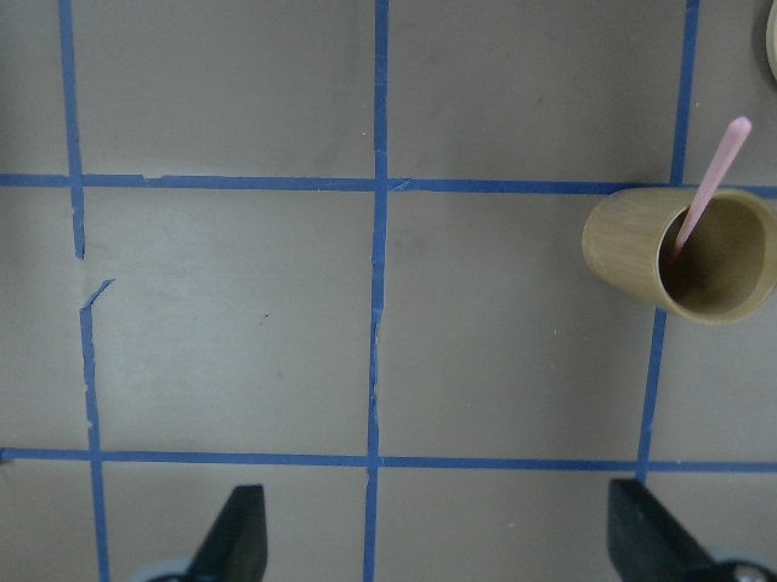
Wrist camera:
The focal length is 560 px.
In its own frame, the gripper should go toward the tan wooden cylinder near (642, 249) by 14.5 centimetres right and 6.7 centimetres up.
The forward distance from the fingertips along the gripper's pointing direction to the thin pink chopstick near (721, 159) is 11.7 centimetres.
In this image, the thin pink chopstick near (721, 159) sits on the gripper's right.
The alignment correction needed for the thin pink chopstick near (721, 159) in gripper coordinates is 14.5 centimetres right and 11.1 centimetres up.
